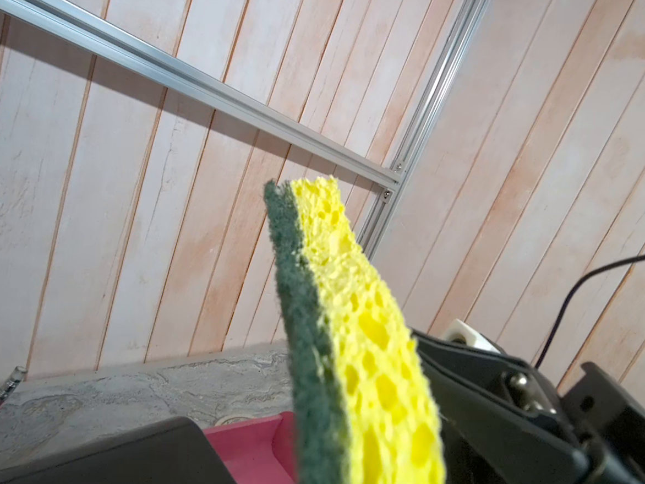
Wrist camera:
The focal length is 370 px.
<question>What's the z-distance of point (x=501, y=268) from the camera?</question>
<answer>0.650 metres.</answer>
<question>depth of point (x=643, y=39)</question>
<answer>0.549 metres.</answer>
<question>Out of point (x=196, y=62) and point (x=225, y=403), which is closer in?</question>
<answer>Point (x=196, y=62).</answer>
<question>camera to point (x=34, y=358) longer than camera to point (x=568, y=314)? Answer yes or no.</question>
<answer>No.</answer>
